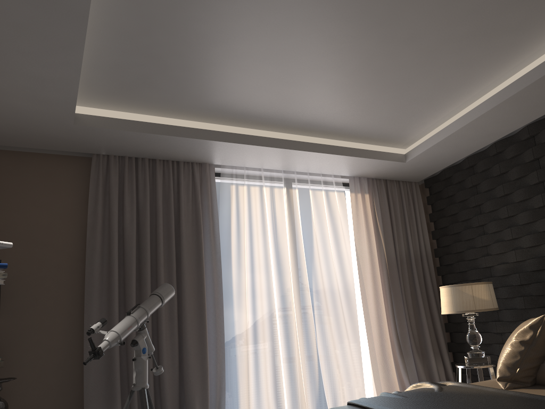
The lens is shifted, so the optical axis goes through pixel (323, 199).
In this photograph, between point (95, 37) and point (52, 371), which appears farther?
point (52, 371)

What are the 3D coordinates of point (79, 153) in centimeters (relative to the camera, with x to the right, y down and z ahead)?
(-198, -37, 379)

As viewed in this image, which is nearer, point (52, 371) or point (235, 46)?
point (235, 46)

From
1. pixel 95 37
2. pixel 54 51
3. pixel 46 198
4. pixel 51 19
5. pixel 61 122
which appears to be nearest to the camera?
pixel 51 19

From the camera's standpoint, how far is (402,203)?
17.5ft

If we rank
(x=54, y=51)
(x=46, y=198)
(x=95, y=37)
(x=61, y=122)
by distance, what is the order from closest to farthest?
(x=54, y=51)
(x=95, y=37)
(x=61, y=122)
(x=46, y=198)

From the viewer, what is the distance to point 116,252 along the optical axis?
3.61m

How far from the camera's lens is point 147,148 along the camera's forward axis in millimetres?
3748

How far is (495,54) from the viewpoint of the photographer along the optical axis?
3.13 m

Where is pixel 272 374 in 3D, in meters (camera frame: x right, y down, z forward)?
(-0.45, 1.52, 4.09)

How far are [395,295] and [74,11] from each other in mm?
3818

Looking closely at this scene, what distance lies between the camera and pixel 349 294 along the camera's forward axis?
15.3ft

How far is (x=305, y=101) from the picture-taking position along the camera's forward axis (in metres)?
3.58

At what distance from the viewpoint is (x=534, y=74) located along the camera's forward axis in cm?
318

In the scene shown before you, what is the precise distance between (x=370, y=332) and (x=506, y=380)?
7.14 feet

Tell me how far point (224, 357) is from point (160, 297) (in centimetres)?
94

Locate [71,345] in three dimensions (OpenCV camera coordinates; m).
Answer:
(-1.85, 1.07, 3.44)

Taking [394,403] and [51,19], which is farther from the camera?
[394,403]

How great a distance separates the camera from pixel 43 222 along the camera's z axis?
140 inches

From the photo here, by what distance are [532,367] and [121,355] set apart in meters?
2.85

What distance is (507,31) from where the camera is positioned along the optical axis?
2884mm

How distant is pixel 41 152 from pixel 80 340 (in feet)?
4.86

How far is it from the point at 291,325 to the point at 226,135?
1.79 meters
